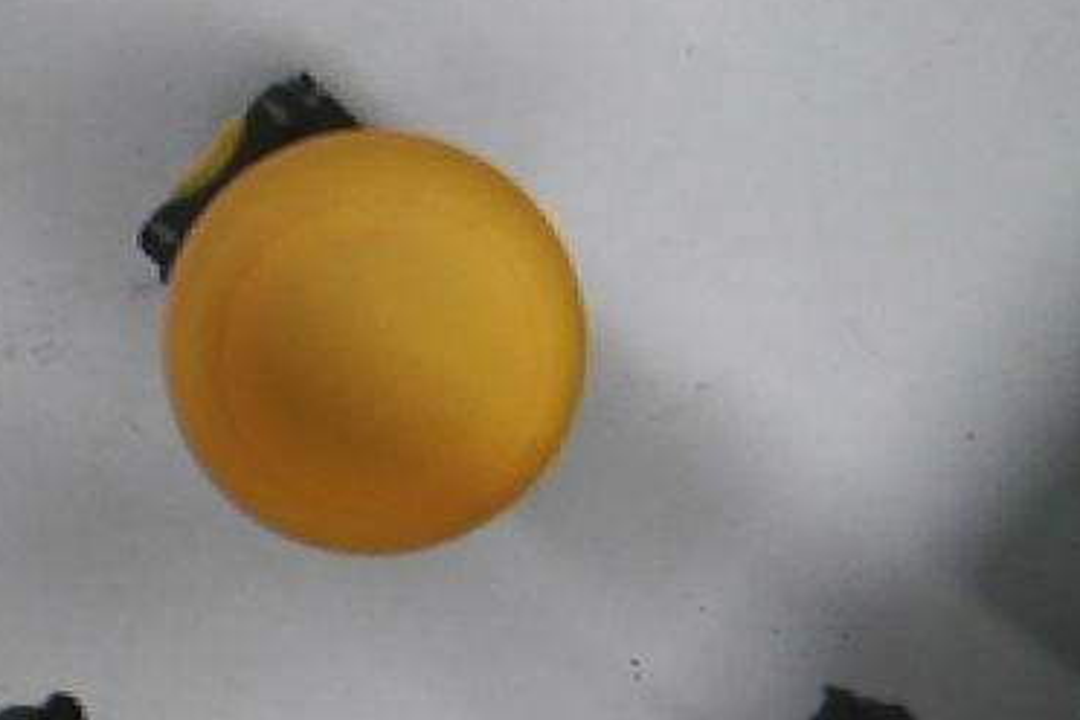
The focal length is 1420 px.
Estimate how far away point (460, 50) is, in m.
0.193
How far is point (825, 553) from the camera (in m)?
0.222
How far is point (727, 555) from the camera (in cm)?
21.9
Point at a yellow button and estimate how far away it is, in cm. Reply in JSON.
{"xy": [373, 344], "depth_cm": 12.4}
